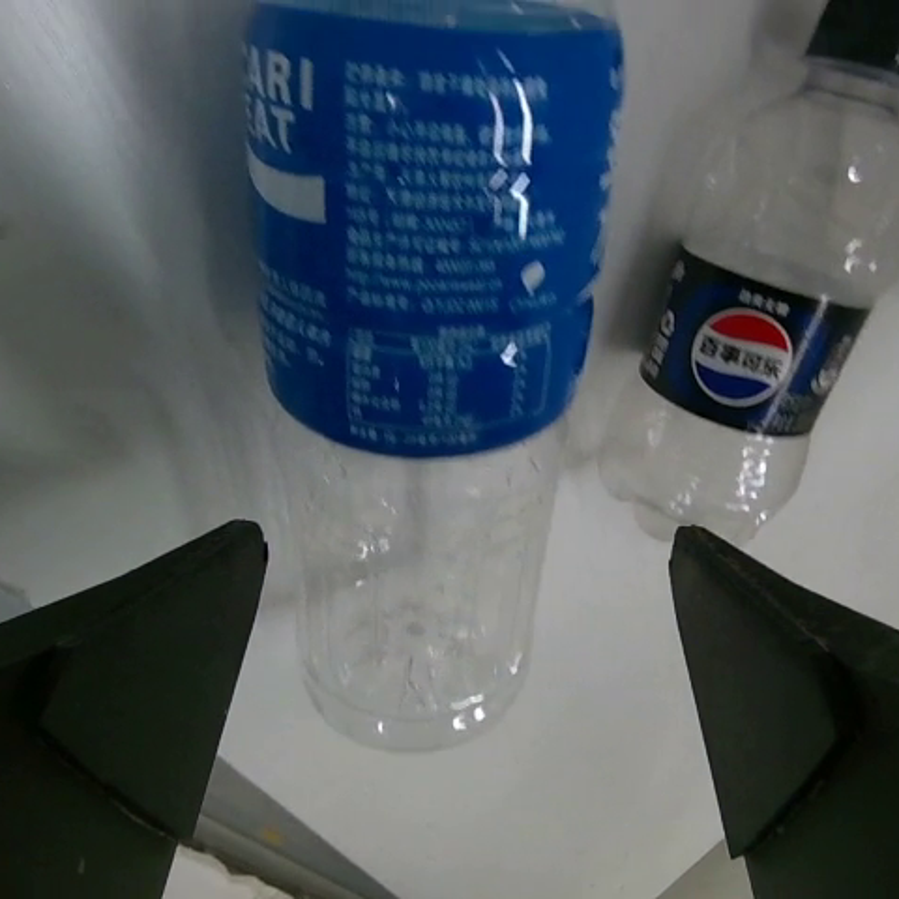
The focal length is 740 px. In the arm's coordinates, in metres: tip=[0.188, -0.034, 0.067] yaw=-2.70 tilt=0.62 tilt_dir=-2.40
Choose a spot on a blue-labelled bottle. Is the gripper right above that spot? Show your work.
Blue-labelled bottle: at (431, 139)
Going straight down, the gripper lands at: (439, 512)
Offset right in the image ≈ -0.001 m
Offset up in the image ≈ 0.078 m
Image right, in the arm's axes = (cos(yaw), sin(yaw)) = (cos(-2.70), sin(-2.70)) = (-0.904, -0.427)
Image up, in the arm's axes = (-sin(yaw), cos(yaw)) = (0.427, -0.904)
Move = offset right * image right + offset up * image up = -0.001 * (-0.904, -0.427) + 0.078 * (0.427, -0.904) = (0.034, -0.070) m
New position = tip + move = (0.188, -0.034) + (0.034, -0.070) = (0.222, -0.104) m
Length of the move = sqrt(0.034^2 + (-0.070)^2) = 0.078 m
Lined up (within 0.02 m)? 0.078 >= 0.02, so no
